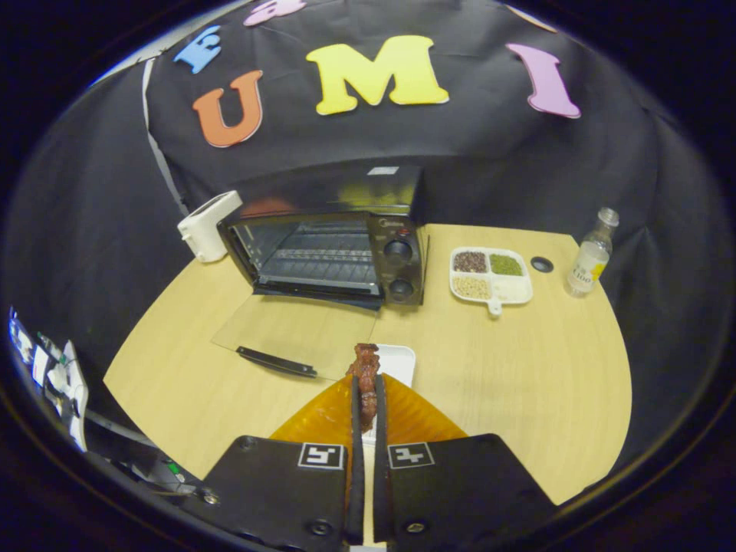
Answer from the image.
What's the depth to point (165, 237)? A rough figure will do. 787 mm
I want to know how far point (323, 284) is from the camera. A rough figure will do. 439 mm
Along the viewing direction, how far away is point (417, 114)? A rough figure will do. 498 mm
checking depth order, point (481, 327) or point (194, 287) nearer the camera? point (481, 327)
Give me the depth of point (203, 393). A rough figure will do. 298 mm
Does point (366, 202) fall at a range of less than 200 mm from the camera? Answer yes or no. no
